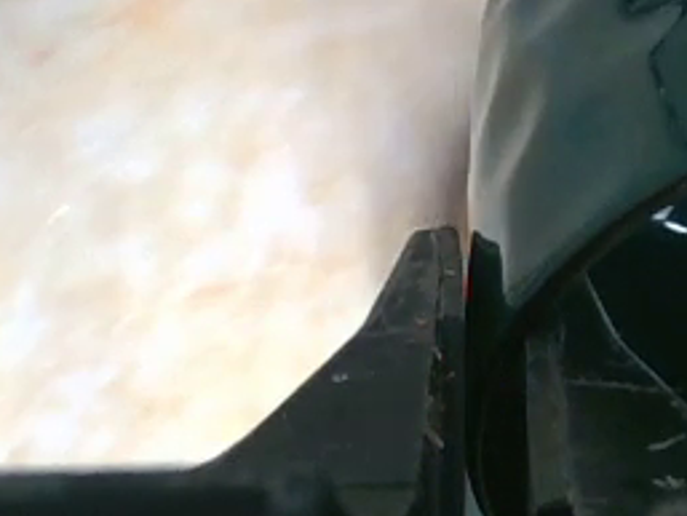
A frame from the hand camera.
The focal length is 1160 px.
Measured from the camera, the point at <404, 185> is 52.4 cm away.
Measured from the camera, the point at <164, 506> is 3.5 cm away.
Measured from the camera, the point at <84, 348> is 42.6 cm away.
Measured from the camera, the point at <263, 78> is 46.0 cm away.
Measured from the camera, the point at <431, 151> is 53.4 cm away.
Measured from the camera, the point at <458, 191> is 55.0 cm away.
